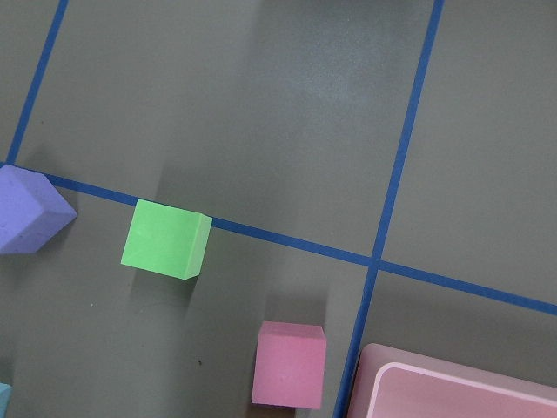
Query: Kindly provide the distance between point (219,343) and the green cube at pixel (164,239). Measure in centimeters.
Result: 12.8 cm.
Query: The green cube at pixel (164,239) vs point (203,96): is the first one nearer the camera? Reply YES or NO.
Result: YES.
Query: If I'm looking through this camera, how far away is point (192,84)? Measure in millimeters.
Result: 433 mm.
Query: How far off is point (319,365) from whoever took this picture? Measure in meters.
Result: 0.345 m.
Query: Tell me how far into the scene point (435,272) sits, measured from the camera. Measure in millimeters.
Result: 410 mm.
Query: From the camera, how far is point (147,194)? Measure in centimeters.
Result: 42.5 cm.
